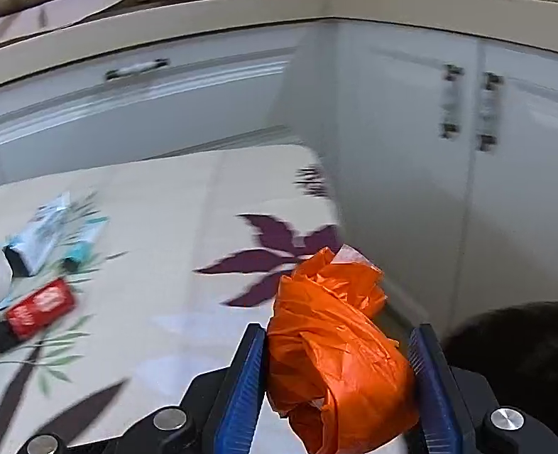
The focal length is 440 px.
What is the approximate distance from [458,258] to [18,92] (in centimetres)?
83.7

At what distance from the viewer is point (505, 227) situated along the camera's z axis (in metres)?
0.602

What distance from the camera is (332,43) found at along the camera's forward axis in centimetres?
87.1

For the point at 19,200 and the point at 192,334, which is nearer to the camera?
the point at 192,334

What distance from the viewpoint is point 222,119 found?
853 mm

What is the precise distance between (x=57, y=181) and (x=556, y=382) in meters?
0.592

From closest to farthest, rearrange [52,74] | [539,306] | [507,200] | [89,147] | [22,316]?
[22,316], [539,306], [507,200], [52,74], [89,147]

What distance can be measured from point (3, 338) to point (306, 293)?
0.238m

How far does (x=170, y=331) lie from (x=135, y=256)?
0.320ft

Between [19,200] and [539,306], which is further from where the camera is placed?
[19,200]

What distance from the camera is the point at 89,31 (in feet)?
2.138

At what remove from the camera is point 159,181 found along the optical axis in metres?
0.454

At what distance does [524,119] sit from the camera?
1.672 feet

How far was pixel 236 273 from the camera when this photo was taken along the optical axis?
11.87 inches

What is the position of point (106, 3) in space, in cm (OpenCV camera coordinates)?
(-33.3, -40.6, 69.4)

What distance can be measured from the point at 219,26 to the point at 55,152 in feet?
1.246

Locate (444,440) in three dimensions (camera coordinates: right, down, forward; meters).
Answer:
(0.031, 0.042, 0.074)

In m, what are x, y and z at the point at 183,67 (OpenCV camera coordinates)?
(-0.185, -0.296, 0.771)

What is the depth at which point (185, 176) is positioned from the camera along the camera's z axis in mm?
460

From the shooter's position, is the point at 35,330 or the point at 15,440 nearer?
the point at 15,440

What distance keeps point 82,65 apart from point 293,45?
1.369 ft

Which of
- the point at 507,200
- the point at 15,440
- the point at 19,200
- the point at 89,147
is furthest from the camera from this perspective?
the point at 89,147

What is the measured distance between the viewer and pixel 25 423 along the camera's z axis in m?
0.199
